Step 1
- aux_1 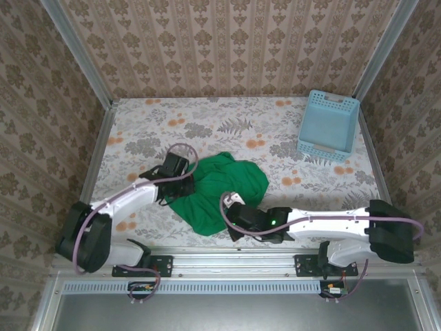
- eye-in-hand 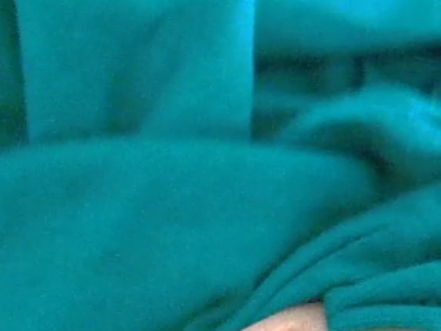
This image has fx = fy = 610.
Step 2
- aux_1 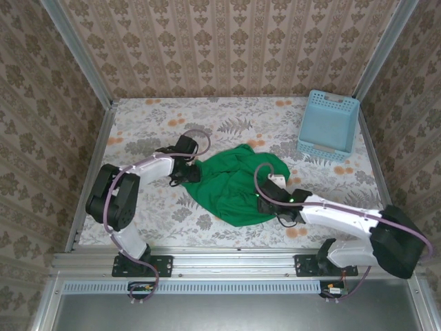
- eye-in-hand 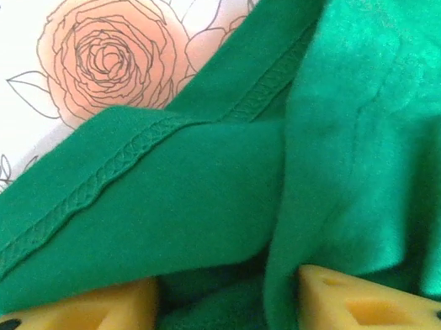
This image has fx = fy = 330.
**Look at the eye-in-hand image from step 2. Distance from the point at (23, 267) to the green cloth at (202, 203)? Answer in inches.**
about 1.6 inches

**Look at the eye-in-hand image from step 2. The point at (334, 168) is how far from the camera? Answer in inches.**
about 3.3 inches

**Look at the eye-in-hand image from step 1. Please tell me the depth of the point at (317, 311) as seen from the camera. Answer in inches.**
about 3.4 inches

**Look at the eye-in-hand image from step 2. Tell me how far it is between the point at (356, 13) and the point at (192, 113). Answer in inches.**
about 2.0 inches

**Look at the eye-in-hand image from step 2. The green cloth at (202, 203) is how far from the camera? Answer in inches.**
about 3.0 inches

